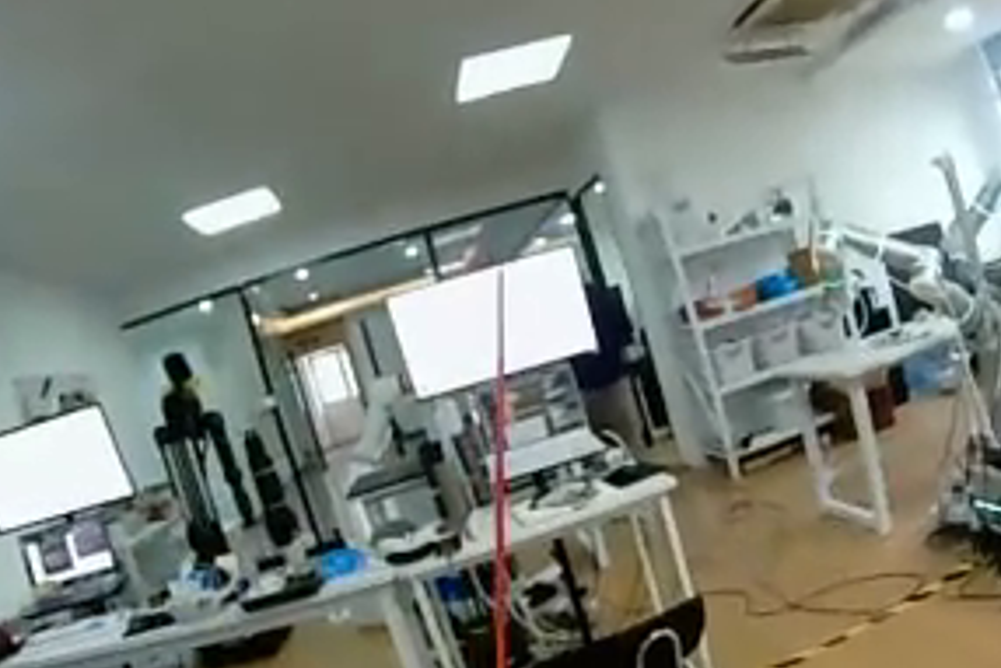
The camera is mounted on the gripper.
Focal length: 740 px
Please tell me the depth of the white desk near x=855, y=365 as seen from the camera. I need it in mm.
2819 mm
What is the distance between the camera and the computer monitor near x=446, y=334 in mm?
2320 mm
